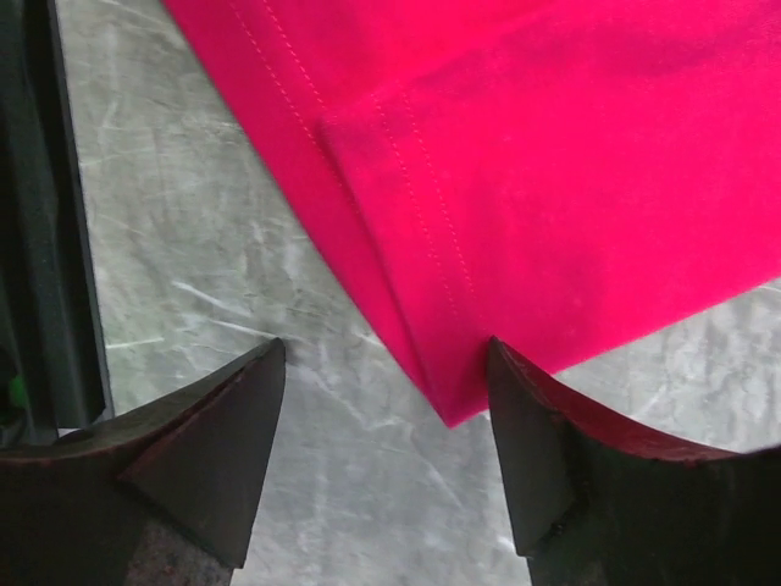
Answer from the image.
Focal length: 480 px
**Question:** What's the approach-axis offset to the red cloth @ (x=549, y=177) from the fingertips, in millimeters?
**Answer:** 29 mm

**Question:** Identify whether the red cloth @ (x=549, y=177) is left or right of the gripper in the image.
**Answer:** Right

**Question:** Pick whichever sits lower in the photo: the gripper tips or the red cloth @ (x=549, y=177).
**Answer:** The gripper tips

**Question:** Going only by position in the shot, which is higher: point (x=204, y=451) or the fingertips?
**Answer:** The fingertips

